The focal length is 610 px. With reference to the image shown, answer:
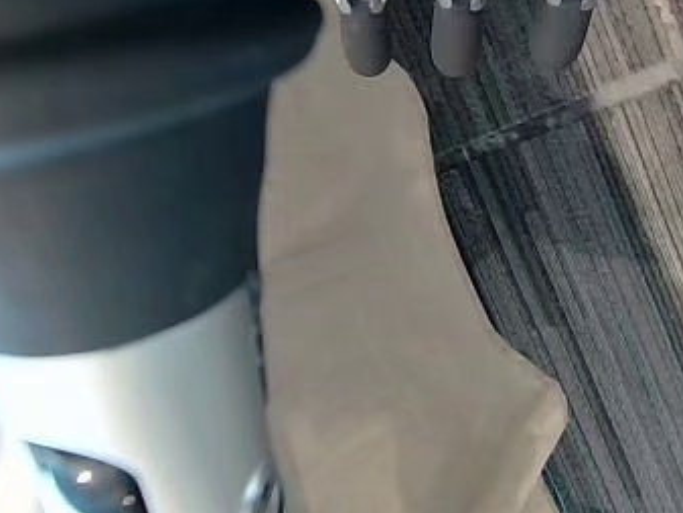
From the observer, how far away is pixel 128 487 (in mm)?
71

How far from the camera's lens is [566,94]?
0.56 m

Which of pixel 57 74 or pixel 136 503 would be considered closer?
pixel 57 74

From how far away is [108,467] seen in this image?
0.07 metres

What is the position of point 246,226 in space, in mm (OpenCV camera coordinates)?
(-10, -3, 68)

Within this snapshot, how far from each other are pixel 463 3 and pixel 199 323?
115 millimetres

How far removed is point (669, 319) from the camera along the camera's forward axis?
596 mm

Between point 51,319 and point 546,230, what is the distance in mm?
616

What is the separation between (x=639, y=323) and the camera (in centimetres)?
61.3

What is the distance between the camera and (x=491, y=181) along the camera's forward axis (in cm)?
63.6

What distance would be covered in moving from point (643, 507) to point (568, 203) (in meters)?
0.38

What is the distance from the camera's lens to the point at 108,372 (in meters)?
0.06

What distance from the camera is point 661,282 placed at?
1.922ft

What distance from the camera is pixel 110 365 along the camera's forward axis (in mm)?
64

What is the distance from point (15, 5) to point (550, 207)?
0.62m

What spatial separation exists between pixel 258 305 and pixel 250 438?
0.02m

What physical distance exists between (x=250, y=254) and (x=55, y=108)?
1.06 inches

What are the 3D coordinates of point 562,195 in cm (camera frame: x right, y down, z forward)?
(22.8, -6.2, 60.3)

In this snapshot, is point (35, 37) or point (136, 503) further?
point (136, 503)

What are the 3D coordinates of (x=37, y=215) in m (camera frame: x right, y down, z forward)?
(-0.025, -0.004, 0.055)
